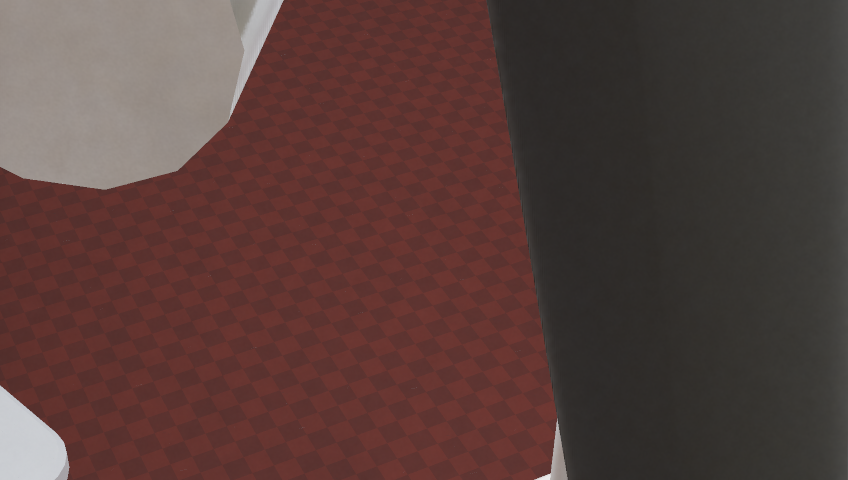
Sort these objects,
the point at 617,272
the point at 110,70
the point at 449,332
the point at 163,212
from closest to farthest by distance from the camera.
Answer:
the point at 617,272
the point at 110,70
the point at 449,332
the point at 163,212

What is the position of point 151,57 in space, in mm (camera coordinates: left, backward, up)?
(55, -290, 37)

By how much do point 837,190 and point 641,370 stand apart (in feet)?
0.17

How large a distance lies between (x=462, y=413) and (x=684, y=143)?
1.66m

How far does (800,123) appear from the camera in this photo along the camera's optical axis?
24.3 cm

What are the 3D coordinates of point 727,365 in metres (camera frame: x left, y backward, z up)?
(-0.058, -0.271, -0.024)

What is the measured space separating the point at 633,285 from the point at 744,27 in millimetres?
57

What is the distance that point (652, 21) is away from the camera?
225 mm

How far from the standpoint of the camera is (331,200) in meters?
2.21

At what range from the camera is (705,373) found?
273 millimetres

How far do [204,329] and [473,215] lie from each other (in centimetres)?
46.6

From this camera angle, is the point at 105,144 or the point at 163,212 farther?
the point at 163,212

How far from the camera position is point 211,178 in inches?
88.28

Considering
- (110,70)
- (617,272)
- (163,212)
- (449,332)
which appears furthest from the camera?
(163,212)

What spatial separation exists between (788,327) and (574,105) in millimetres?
65

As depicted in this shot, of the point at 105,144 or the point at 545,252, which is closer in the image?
the point at 545,252

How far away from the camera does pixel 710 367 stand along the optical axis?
272 millimetres

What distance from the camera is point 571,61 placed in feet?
0.78

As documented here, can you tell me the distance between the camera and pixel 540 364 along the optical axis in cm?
195.8

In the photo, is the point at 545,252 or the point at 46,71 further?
the point at 46,71

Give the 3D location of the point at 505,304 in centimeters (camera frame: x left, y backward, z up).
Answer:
(-11.7, -204.7, -9.3)

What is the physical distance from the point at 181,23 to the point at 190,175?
198.9 centimetres

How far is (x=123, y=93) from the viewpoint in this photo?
0.976 feet
